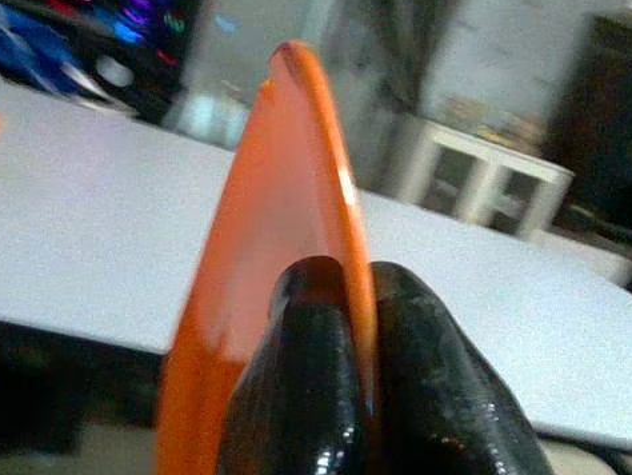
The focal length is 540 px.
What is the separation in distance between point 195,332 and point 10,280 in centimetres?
17.3

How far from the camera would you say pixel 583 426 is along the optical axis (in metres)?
0.382

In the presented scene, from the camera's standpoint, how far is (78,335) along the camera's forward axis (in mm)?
283

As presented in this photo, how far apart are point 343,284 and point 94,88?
1.115 meters

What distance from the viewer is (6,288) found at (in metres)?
0.300

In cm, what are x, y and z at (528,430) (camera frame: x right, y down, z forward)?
(2.5, 2.3, 6.4)

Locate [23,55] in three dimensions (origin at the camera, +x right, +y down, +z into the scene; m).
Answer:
(-0.557, -0.346, 0.994)

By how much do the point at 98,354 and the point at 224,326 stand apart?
0.472ft

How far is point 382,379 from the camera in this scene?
67mm

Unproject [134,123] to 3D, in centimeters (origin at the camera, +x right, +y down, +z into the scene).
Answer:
(-31.5, -19.7, 90.9)

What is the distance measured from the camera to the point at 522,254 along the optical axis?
2.959 ft

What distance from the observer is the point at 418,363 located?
6.4cm

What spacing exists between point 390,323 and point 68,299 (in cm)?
28.8

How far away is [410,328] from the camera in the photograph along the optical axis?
0.225ft

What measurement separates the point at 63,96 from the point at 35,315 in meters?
0.860

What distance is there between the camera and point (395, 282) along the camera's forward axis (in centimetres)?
7.8

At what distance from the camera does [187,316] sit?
0.208m
